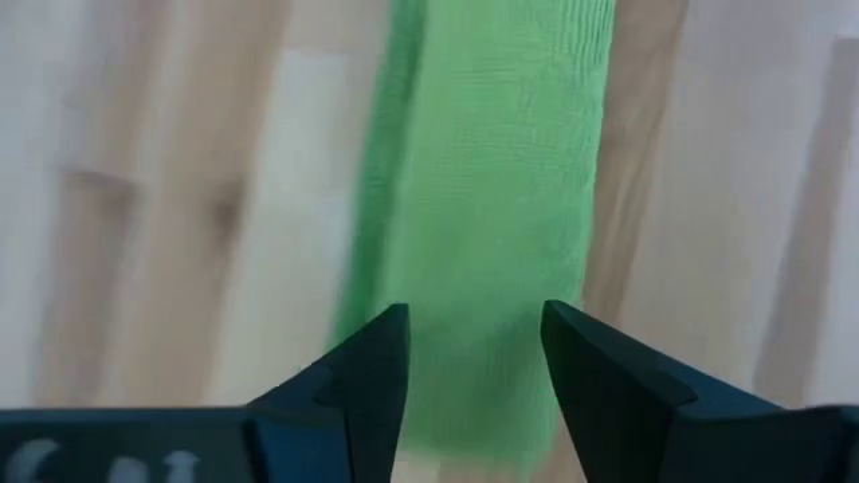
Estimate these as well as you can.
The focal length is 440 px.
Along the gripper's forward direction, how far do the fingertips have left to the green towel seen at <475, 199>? 37 millimetres.
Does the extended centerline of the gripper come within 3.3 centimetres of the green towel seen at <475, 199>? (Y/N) Y
